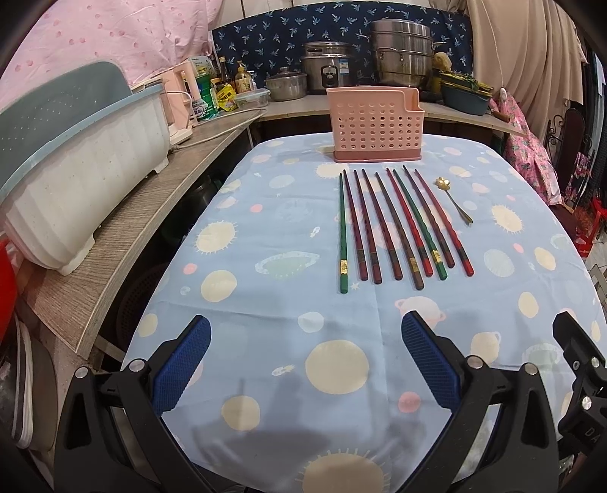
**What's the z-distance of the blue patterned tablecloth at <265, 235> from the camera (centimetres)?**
31.0 centimetres

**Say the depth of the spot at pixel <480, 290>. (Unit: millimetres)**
200 millimetres

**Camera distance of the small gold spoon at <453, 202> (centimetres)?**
30.6 centimetres

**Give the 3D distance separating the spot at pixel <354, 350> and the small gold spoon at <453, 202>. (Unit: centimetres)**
27.4 centimetres

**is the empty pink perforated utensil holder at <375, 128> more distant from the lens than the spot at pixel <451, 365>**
yep

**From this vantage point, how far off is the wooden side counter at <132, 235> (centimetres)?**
25.0 centimetres

